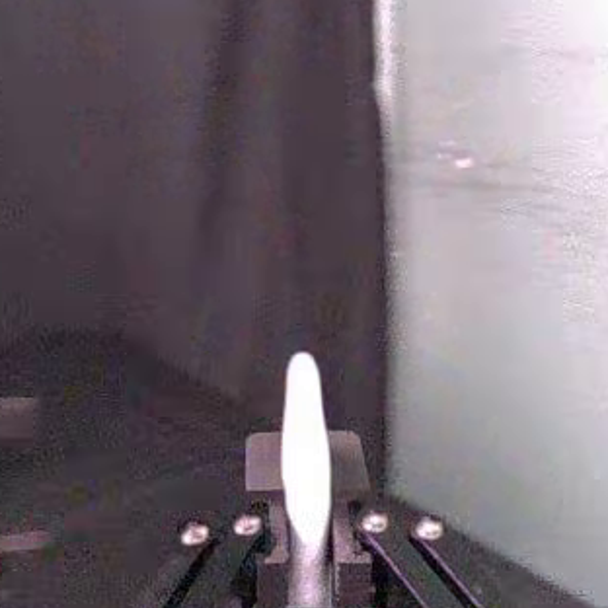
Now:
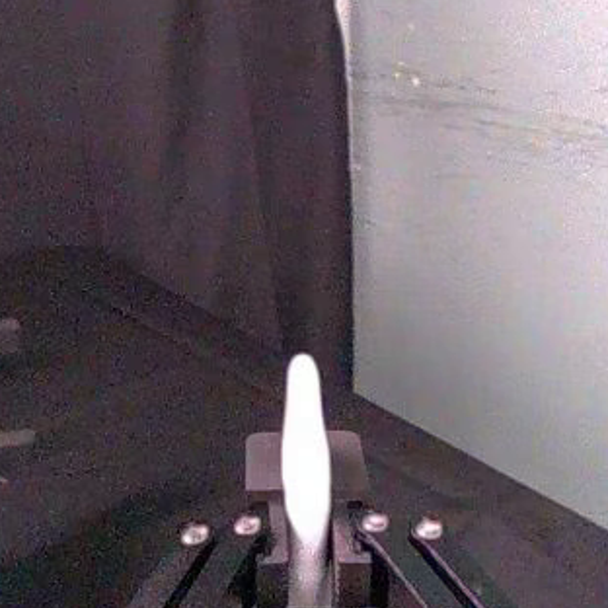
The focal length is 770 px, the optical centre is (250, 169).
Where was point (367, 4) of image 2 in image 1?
[410, 83]
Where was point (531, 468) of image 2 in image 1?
[593, 597]
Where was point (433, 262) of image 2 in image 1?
[480, 356]
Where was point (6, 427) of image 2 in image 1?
[12, 529]
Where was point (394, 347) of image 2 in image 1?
[435, 451]
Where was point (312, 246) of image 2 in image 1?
[348, 335]
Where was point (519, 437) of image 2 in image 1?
[579, 559]
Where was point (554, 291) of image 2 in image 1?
out of view
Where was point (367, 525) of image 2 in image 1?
on the gripper
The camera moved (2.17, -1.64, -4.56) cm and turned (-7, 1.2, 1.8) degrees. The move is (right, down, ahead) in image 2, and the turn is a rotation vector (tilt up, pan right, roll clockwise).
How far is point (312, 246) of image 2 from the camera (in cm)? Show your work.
In image 1: (348, 335)
Lens distortion: small
With the camera's turn undone = (348, 335) rotated by (7, -1.2, -1.8) degrees = (334, 236)
Parallax in x = 334 - 312 = 22 px
Pixels from centre = 334 - 250 = 84 px
Depth = (focal length × move right - pixels from centre × move ahead) / parallax = (770 × 2.17 - 84 × (-4.56)) / 22 = (1670.9 - (-383.04)) / 22 = 2053.94 / 22 = 93.4 cm
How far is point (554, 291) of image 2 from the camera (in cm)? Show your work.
In image 1: out of view, so can't triangulate
Depth by eye ≈ 76.3 cm
